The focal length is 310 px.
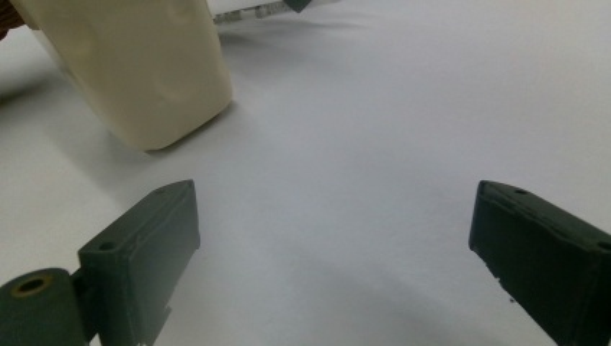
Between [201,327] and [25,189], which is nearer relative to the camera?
[201,327]

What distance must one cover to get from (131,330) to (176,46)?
0.15m

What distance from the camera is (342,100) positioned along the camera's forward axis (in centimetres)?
21.9

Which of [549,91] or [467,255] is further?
[549,91]

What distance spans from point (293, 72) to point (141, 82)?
0.12 m

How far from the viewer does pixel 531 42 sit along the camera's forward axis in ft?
0.80

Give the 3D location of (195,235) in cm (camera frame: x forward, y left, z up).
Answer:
(9.3, 3.3, -1.9)

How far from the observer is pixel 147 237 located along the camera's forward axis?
2.61 inches

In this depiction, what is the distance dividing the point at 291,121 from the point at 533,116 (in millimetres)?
150

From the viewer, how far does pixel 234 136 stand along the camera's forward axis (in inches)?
8.14

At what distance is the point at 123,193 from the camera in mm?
183

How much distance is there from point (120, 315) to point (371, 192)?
0.13 m

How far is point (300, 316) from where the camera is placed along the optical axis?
0.418 ft

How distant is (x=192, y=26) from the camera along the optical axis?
170 millimetres

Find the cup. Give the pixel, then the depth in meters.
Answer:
(136,68), 0.160 meters

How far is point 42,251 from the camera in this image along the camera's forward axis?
0.16 meters

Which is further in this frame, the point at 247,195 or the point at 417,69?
the point at 417,69

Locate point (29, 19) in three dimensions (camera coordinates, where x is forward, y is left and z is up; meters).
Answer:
(0.147, 0.130, 0.073)
